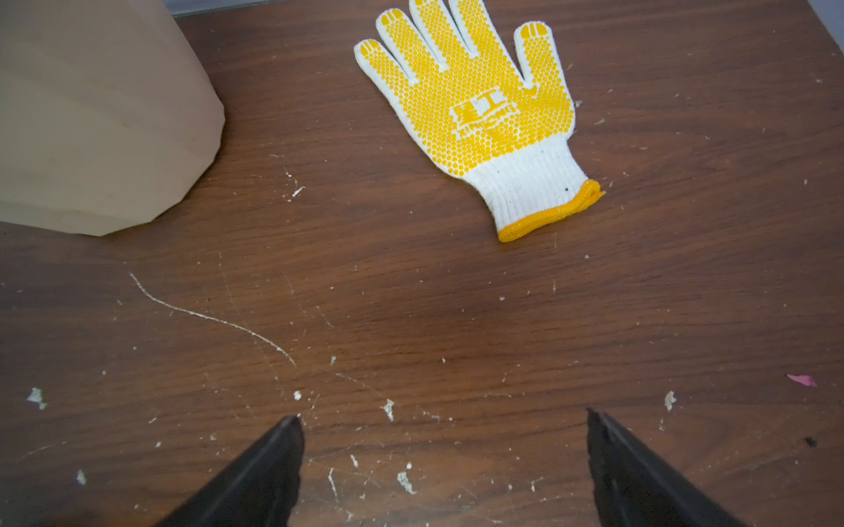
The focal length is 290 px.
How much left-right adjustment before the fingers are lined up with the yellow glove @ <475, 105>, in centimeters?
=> It comes to 2.9 cm to the right.
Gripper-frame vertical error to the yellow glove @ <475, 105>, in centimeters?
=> You'd move 8.9 cm up.
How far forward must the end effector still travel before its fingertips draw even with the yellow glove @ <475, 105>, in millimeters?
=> 189 mm in the pointing direction.
